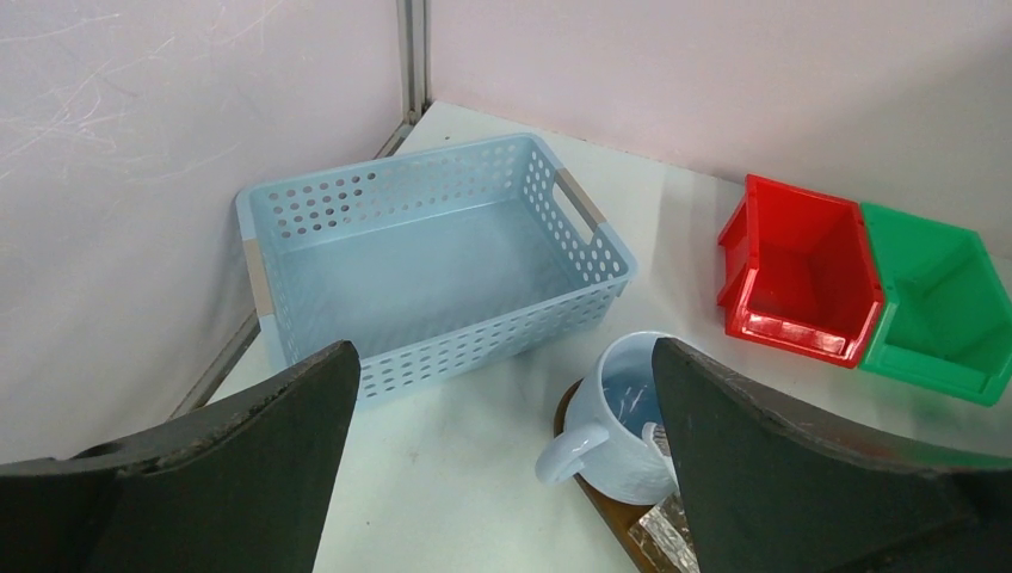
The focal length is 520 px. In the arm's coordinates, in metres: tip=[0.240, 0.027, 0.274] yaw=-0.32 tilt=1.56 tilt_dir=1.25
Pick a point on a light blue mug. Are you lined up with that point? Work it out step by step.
Light blue mug: pixel (599, 450)
Spot straight below the gripper: (472, 560)
Error right in the picture ≈ 0.078 m
Error up in the picture ≈ 0.051 m
Picture right, in the arm's axes = (cos(yaw), sin(yaw)) = (cos(-0.32), sin(-0.32)) = (0.949, -0.315)
Picture up, in the arm's axes = (-sin(yaw), cos(yaw)) = (0.315, 0.949)
Move = error right * picture right + error up * picture up = 0.078 * (0.949, -0.315) + 0.051 * (0.315, 0.949) = (0.090, 0.024) m
New position = tip + move = (0.240, 0.027) + (0.090, 0.024) = (0.330, 0.051) m
Length of the move = sqrt(0.090^2 + 0.024^2) = 0.093 m
Lined up (within 0.02 m)? 0.093 >= 0.02, so no
